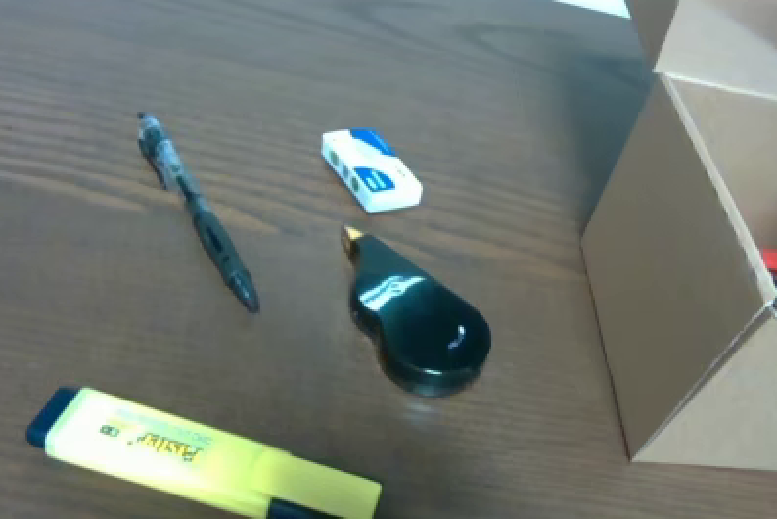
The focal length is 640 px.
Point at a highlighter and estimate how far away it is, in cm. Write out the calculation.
Pixel: (94, 429)
Edges: (41, 413), (371, 518)
Span in the image = √((371 - 41)² + (518 - 413)²) = 346 px
Real span ≈ 11.4 cm
Distance from the camera = focal length × real span / span in the image = 640 × 11.4 / 346 = 21.1 cm
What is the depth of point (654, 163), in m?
0.27
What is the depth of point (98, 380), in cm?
23.2
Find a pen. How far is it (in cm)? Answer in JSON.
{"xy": [157, 145], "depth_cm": 30.7}
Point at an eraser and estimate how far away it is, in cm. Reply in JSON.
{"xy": [378, 179], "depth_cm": 31.5}
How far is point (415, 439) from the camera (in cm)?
24.7
